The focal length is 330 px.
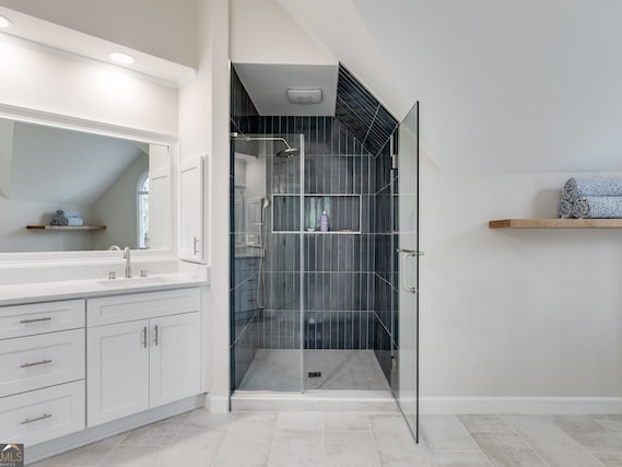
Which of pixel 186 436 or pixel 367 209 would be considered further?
pixel 367 209

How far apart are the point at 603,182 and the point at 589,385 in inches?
55.9

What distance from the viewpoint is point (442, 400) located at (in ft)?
7.80

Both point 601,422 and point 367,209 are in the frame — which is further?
point 367,209

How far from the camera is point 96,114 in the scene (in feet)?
7.80

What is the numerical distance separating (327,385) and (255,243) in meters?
1.26

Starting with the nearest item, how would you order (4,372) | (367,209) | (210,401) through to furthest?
(4,372) → (210,401) → (367,209)

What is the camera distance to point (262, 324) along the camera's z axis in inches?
110

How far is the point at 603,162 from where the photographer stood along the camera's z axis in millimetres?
2265

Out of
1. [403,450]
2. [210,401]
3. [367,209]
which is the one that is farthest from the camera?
[367,209]

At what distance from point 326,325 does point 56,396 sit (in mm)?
2381

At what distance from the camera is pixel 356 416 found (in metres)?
2.30

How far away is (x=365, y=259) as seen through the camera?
355 centimetres

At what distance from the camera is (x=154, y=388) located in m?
2.13

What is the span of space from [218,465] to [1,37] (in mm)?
2824

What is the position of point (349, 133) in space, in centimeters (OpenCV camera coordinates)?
(40, -104, 349)

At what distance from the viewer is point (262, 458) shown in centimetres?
183

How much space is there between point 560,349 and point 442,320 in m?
0.86

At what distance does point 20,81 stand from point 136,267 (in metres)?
1.41

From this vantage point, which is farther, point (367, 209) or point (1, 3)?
point (367, 209)

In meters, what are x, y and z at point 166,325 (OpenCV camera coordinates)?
(-0.97, 0.61, 2.20)

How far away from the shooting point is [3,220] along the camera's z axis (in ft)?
6.85

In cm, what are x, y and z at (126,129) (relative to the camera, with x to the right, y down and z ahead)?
(-142, -80, 251)
